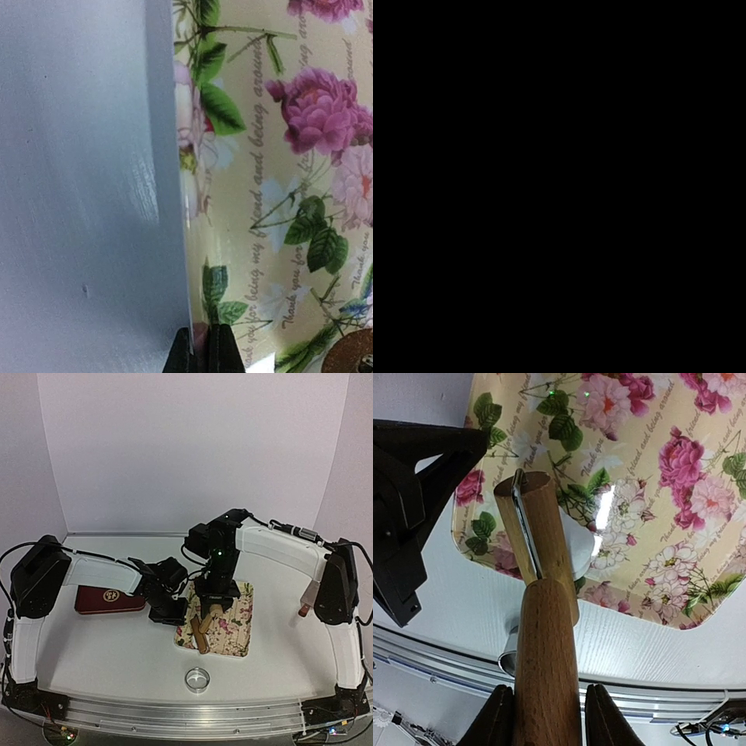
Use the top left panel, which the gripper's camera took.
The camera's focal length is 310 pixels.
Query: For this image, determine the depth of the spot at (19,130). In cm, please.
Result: 7.2 centimeters.
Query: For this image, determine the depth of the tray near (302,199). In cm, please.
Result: 9.4 centimeters.
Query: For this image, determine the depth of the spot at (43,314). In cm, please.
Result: 8.3 centimeters.
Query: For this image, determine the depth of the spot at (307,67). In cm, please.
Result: 8.6 centimeters.
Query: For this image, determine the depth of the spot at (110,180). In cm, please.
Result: 8.1 centimeters.
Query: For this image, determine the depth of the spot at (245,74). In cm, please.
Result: 8.2 centimeters.
